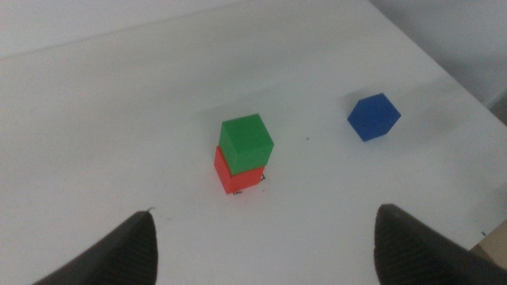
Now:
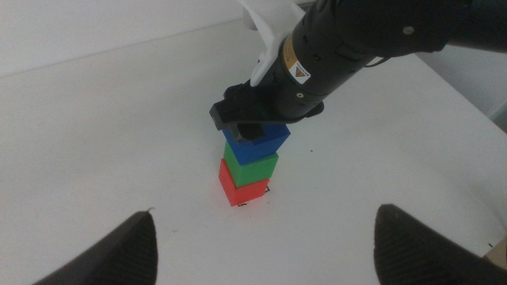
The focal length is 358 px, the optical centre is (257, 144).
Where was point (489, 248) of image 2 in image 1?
[483, 237]
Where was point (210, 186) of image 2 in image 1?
[205, 174]
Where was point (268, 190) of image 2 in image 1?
[263, 178]
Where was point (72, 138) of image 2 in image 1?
[65, 125]
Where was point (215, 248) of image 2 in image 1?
[209, 236]
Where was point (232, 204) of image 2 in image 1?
[227, 192]
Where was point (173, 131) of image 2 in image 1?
[168, 118]
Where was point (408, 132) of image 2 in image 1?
[405, 121]
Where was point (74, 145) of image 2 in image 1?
[67, 132]
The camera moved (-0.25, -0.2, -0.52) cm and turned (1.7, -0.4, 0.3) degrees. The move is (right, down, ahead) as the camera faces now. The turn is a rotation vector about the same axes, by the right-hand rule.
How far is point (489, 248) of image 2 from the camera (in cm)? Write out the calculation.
Same point in image 1: (483, 237)
Lens distortion: small
Without the rotation = (483, 237) rotated by (-1.7, 0.4, -0.3) degrees = (489, 248)
Disparity in x = 489 - 489 = 0 px, too small to triangulate
Depth ≈ 50.4 cm
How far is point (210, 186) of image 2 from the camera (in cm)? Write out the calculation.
Same point in image 1: (205, 174)
Lens distortion: small
Without the rotation = (205, 174) rotated by (-1.7, 0.4, -0.3) degrees = (208, 185)
Disparity in x = 208 - 210 = -2 px, too small to triangulate
Depth ≈ 50.1 cm
